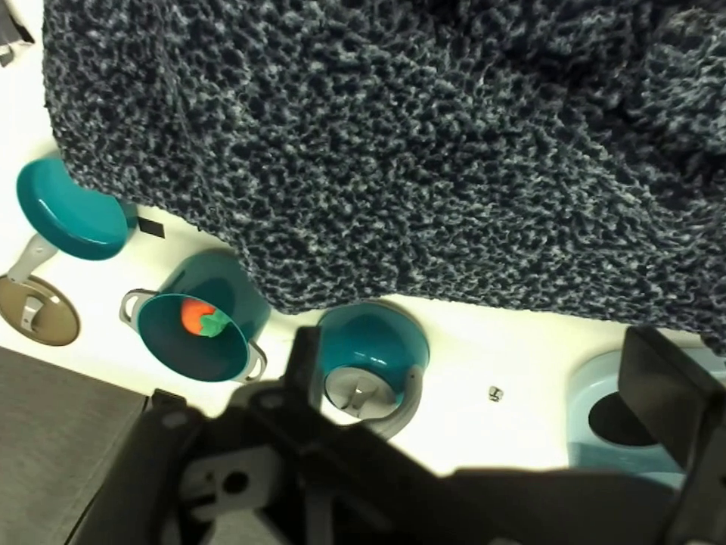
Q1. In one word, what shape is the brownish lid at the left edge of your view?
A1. Round

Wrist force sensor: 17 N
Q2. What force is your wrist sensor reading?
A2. My wrist force sensor reads 17 N.

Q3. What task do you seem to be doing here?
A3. I seem to be handling a dark cloth on a table of toy cookware, but the exact task isn't clear.

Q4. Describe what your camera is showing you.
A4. A large dark grey fuzzy cloth covers much of a white surface, with teal toy-like cookware beside it and parts of a dark gripper along the bottom edge.

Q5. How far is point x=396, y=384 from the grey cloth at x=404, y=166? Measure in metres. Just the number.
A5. 0.240

